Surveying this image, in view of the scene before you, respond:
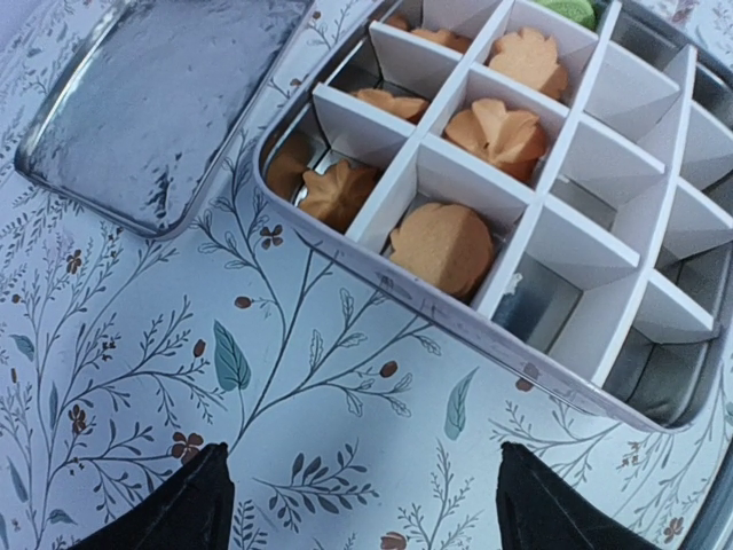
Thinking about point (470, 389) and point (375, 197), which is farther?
point (470, 389)

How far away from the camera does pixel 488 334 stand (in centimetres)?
11.5

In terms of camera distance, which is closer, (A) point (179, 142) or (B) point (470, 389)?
(B) point (470, 389)

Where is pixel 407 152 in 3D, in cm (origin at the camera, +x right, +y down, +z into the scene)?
(1.4, -3.8, 12.5)

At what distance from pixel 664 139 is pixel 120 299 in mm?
273

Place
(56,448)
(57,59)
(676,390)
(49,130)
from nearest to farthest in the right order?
(676,390) → (56,448) → (49,130) → (57,59)

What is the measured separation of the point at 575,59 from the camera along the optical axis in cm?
14.5

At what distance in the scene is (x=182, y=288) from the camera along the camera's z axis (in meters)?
0.176

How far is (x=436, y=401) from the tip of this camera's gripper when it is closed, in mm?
69

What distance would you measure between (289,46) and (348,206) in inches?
4.62

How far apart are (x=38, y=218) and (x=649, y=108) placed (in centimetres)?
35.9

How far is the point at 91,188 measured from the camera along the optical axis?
19.2cm

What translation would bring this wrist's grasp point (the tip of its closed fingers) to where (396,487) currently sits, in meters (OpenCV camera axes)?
(0.014, 0.041, 0.055)

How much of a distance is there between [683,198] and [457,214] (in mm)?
96

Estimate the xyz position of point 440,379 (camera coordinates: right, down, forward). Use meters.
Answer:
(0.032, 0.046, 0.157)

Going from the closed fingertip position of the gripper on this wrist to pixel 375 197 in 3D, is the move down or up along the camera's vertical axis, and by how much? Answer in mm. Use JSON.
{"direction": "up", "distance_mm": 75}

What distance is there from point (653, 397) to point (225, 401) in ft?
0.613

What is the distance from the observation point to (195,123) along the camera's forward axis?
0.630 feet

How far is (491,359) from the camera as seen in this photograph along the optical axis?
156 mm

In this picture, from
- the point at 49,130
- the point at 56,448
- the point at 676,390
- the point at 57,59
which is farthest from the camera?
the point at 57,59

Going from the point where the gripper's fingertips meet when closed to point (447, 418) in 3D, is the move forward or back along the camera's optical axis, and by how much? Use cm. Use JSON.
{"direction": "forward", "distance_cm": 6.0}

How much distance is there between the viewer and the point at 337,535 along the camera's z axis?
0.479ft

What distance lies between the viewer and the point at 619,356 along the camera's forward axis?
0.148 meters

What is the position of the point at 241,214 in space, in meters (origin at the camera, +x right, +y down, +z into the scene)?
(-0.059, -0.026, 0.181)

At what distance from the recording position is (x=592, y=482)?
140 mm

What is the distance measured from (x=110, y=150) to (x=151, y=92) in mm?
44
